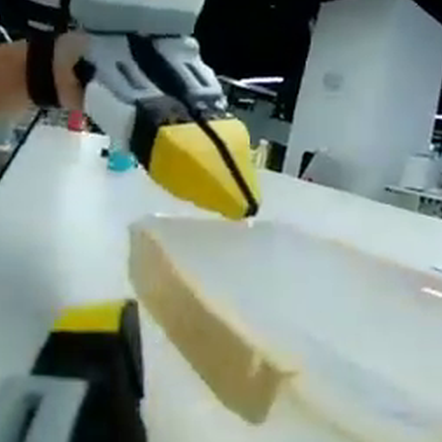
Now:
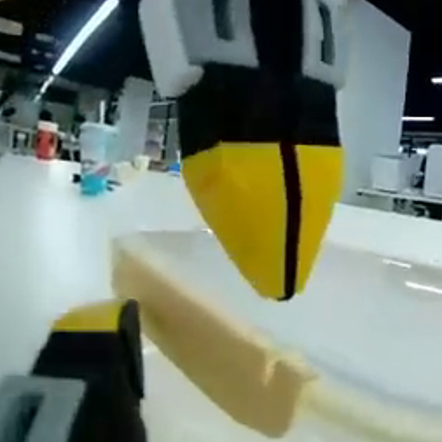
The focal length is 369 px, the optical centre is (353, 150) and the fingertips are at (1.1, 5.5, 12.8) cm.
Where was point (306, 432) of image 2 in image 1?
[289, 423]
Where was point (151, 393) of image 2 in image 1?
[153, 383]
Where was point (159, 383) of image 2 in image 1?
[163, 364]
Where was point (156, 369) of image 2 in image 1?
[162, 350]
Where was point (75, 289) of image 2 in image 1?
[94, 267]
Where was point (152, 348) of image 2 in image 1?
[161, 330]
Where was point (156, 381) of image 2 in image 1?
[159, 364]
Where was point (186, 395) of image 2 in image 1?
[185, 376]
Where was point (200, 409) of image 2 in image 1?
[196, 390]
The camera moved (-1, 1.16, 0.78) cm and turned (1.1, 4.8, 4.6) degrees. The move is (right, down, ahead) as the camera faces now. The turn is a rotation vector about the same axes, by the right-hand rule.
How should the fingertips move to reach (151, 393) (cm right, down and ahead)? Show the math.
Match in image 1: (153, 383)
Lens distortion: too large to triangulate
Depth: about 13.6 cm
Right of the camera: about -10.4 cm
Down from the camera: about 12.5 cm
Offset = (right, down, depth) - fingertips = (-10.4, 12.5, 13.6) - (1.1, 5.5, 12.8) = (-11.5, 7.0, 0.8) cm
Between the fingers? no
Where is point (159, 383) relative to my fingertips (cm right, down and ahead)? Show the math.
Match in image 1: (163, 364)
Lens distortion: too large to triangulate
Depth: about 14.8 cm
Right of the camera: about -10.4 cm
Down from the camera: about 12.6 cm
Offset = (right, down, depth) - fingertips = (-10.4, 12.6, 14.8) - (1.1, 5.5, 12.8) = (-11.5, 7.1, 2.0) cm
Between the fingers? no
